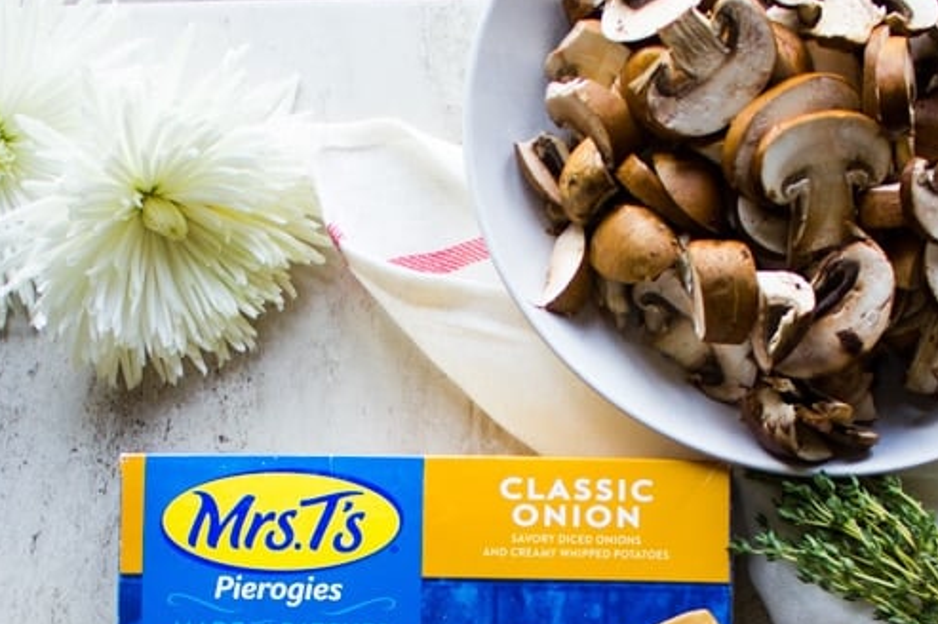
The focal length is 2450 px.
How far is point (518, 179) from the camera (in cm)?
75.4
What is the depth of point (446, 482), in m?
0.749
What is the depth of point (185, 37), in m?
0.782
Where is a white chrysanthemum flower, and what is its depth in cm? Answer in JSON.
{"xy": [168, 221], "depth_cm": 76.4}
